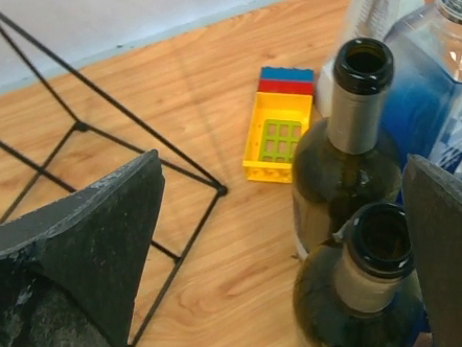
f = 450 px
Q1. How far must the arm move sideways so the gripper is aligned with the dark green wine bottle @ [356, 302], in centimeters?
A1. Right: 3.3 centimeters.

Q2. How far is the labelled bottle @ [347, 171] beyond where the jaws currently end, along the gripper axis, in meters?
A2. About 0.058 meters.

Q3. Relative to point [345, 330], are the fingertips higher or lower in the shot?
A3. Higher.

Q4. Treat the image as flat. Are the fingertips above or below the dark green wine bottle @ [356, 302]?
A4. Above.

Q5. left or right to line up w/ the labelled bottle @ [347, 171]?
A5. Right.

